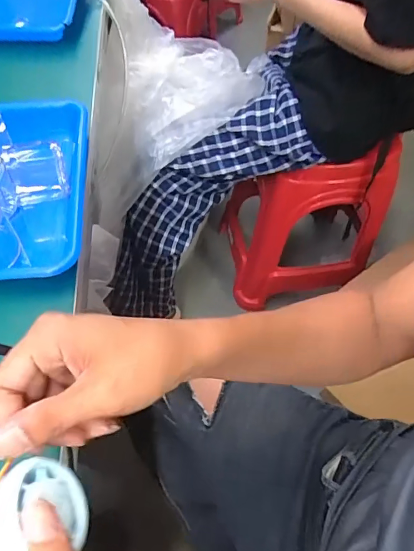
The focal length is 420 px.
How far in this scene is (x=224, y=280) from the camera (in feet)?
4.65

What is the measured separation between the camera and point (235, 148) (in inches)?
33.19

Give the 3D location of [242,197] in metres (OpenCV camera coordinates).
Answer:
(0.098, -0.226, 1.272)

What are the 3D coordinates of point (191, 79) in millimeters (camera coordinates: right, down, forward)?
(-34, -381, 849)

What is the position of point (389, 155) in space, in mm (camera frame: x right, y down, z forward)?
(346, -227, 869)

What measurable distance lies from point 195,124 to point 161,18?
980 mm

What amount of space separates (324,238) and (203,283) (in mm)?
410

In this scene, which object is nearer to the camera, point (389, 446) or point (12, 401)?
point (12, 401)

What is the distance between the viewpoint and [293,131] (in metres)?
0.83

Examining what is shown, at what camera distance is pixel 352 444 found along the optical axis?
0.47m

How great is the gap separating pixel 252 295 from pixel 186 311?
330mm

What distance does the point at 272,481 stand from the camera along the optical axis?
504 millimetres

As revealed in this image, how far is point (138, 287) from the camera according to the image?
3.359 ft

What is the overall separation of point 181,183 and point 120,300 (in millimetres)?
326

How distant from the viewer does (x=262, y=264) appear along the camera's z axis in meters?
1.10

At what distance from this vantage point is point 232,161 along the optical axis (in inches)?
33.65

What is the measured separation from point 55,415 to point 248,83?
775mm

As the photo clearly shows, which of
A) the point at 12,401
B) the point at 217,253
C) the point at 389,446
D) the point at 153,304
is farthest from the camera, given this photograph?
the point at 217,253

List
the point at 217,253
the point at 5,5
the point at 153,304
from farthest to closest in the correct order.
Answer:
the point at 217,253
the point at 153,304
the point at 5,5

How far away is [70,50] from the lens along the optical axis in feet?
2.06

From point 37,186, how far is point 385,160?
2.264ft

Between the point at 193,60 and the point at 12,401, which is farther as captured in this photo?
the point at 193,60
